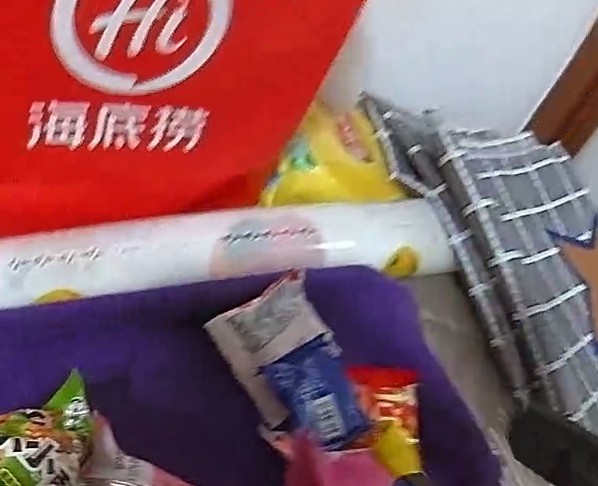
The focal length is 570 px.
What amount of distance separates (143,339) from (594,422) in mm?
354

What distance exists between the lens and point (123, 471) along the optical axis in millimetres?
198

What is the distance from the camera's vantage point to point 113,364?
278mm

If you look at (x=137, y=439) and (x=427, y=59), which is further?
(x=427, y=59)

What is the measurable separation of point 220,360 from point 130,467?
0.113 m

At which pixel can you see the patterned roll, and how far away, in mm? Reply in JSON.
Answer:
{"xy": [8, 275], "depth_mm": 245}

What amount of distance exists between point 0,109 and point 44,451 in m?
0.167

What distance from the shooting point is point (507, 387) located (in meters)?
0.415

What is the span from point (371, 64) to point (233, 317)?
1.017 ft

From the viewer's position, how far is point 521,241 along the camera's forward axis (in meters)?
0.488

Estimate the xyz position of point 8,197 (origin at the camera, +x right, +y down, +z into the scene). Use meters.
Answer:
(-0.157, -0.029, 0.281)

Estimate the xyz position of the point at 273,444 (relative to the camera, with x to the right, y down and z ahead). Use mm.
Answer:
(-11, 101, 273)

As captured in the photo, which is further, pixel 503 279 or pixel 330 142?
pixel 330 142

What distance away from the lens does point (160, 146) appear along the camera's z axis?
0.307 meters

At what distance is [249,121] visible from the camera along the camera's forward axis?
0.322m

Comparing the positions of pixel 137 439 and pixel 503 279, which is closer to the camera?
pixel 137 439

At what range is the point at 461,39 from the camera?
531 mm

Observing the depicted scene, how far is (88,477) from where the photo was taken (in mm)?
192
